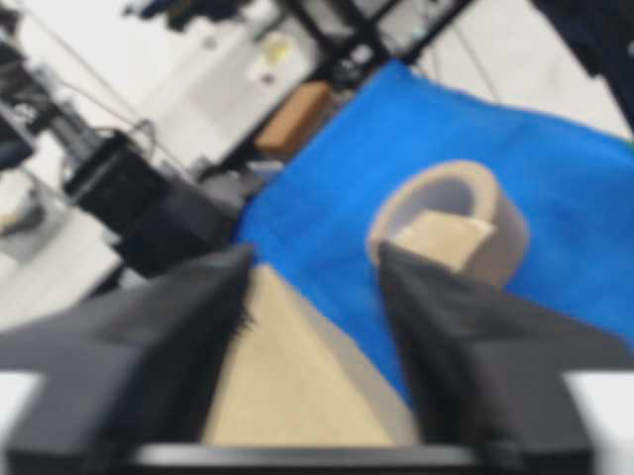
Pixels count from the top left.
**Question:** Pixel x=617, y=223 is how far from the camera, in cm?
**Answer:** Close to 40.9 centimeters.

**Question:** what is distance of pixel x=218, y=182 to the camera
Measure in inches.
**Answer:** Its depth is about 32.8 inches.

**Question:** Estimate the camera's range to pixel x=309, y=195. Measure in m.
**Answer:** It's roughly 0.694 meters from the lens.

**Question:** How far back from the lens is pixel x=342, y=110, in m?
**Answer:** About 0.748 meters from the camera.

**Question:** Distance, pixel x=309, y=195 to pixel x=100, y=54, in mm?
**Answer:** They're about 3788 millimeters apart.

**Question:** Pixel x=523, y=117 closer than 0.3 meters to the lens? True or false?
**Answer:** False.

